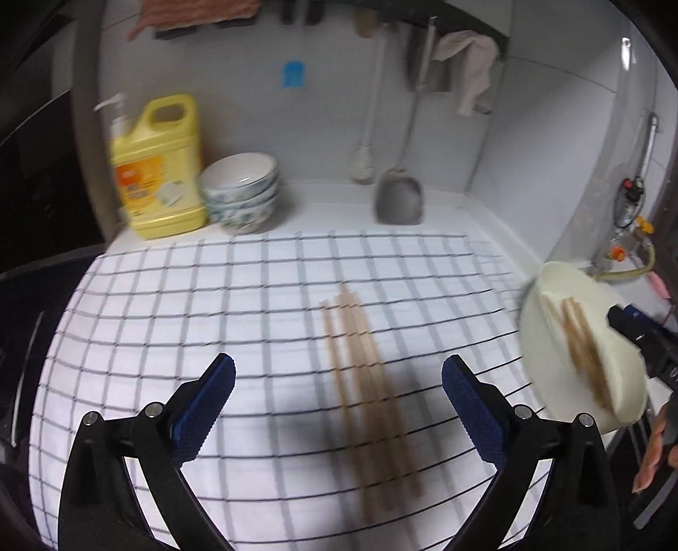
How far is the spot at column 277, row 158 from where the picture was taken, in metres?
around 0.393 metres
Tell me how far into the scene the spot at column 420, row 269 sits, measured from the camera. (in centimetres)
around 35.8 centimetres
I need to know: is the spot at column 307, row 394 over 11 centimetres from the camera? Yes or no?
yes
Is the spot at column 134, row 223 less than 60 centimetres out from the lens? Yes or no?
yes
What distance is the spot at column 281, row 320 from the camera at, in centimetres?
around 27.3 centimetres
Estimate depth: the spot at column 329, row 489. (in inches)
around 6.3 inches
